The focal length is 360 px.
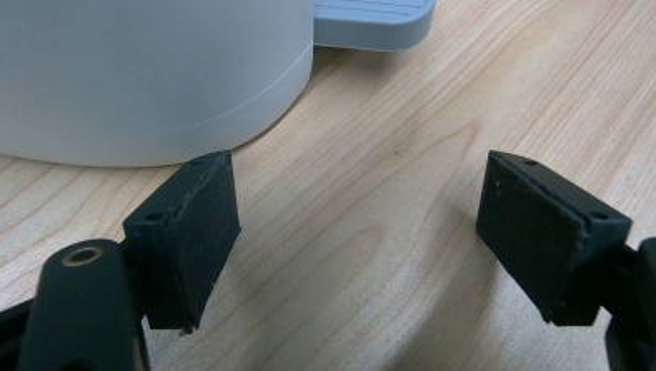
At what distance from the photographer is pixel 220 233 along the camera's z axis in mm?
85

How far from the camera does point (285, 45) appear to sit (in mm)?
93

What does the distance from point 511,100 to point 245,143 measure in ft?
0.30

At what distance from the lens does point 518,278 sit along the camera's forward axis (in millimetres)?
76

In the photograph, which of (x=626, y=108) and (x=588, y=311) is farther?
(x=626, y=108)

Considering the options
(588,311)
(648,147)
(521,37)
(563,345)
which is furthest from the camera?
(521,37)

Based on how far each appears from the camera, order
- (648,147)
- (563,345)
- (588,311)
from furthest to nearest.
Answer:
1. (648,147)
2. (563,345)
3. (588,311)

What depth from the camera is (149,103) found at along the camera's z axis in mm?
85

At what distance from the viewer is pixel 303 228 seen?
0.343 ft

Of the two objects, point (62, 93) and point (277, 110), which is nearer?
point (62, 93)

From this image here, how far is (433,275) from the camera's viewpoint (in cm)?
9.8

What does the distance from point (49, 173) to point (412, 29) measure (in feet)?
0.39

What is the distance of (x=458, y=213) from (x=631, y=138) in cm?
6.8

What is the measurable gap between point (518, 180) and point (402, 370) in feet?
0.17

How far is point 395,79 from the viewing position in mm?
128

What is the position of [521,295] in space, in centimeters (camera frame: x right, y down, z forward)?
(5.2, 3.0, 9.6)

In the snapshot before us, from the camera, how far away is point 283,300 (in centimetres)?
9.6

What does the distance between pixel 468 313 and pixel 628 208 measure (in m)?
0.06

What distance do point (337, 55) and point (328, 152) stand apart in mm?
41

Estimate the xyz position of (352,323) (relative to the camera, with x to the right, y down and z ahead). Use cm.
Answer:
(0.6, 3.6, 9.3)

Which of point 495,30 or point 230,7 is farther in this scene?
point 495,30

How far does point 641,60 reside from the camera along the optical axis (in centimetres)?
13.2

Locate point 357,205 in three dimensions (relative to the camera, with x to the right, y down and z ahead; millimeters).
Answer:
(9, 6, 108)
